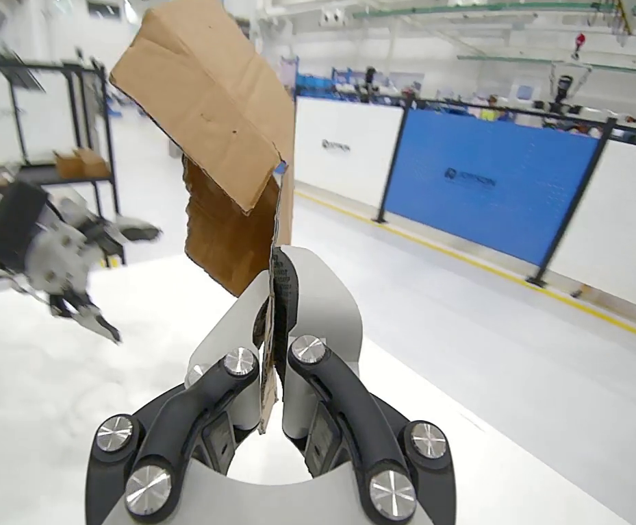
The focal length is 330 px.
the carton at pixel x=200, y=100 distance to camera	0.1 m.
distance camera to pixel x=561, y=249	2.5 m.
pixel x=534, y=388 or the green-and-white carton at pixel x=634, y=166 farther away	Not visible.
